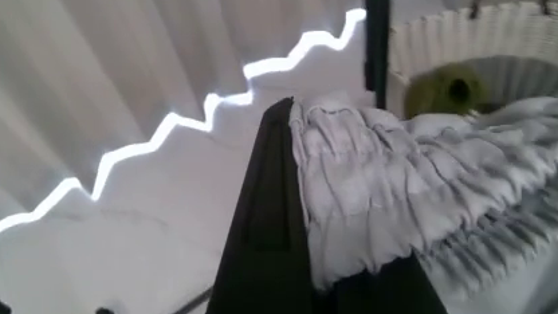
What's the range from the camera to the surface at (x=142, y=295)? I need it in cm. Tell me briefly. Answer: 115 cm or so.
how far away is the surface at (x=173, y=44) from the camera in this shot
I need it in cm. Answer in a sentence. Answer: The depth is 123 cm.
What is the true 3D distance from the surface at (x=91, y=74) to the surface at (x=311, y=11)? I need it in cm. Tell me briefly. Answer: Approximately 78 cm.
